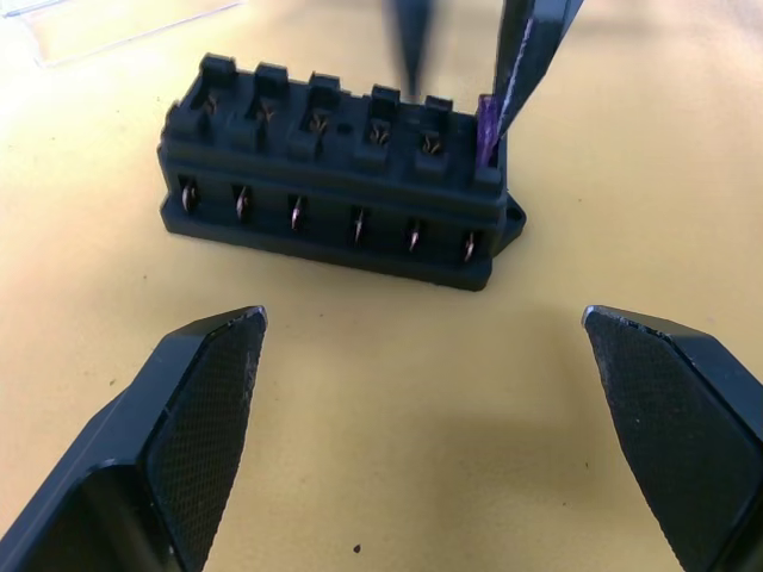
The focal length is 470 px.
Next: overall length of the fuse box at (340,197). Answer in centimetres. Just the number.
9.7
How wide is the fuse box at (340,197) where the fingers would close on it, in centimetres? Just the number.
4.6
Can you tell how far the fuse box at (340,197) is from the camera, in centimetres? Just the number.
11.8
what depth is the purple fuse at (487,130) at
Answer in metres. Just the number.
0.114
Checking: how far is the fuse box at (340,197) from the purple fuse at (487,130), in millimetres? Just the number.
39
